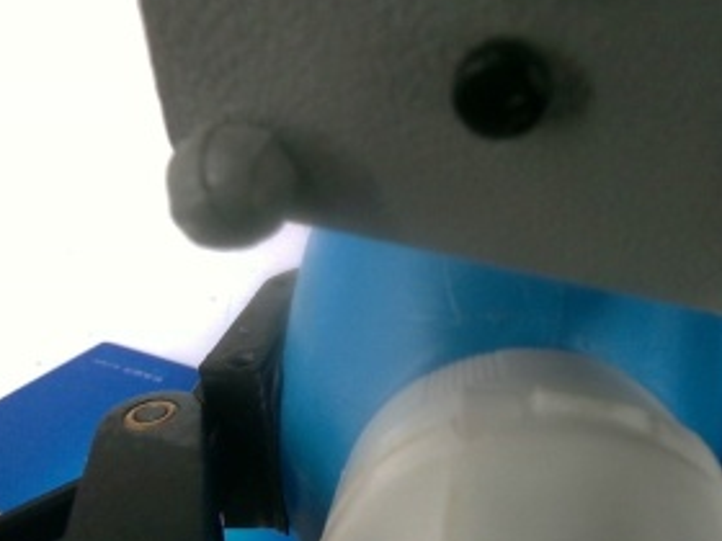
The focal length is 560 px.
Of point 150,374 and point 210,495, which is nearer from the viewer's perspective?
point 210,495

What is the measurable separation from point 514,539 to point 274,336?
50 mm

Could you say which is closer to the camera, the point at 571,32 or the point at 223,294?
the point at 571,32

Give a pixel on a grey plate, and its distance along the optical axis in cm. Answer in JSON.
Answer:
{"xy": [596, 114], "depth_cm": 3.8}

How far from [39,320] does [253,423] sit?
1.310ft

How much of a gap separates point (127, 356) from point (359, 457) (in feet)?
1.226

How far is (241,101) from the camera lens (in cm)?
4.0

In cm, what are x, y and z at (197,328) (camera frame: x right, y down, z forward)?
(-11.0, 4.0, 39.5)

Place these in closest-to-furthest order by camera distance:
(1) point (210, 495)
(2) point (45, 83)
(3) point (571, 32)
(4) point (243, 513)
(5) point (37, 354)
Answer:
(3) point (571, 32) → (1) point (210, 495) → (4) point (243, 513) → (2) point (45, 83) → (5) point (37, 354)

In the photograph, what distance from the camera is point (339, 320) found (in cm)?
7.5

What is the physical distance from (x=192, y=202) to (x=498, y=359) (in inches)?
1.53

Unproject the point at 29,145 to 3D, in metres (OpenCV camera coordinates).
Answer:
(-0.212, -0.081, 0.383)

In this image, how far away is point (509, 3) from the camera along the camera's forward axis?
3.4 centimetres

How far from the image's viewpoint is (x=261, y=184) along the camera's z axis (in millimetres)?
40

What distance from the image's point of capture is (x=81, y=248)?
396 millimetres

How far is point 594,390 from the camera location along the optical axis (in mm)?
57

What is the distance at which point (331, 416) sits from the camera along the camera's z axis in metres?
0.073

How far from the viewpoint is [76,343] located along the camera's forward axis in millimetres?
417

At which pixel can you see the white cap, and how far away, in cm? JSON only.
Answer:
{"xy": [547, 472], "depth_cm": 4.9}
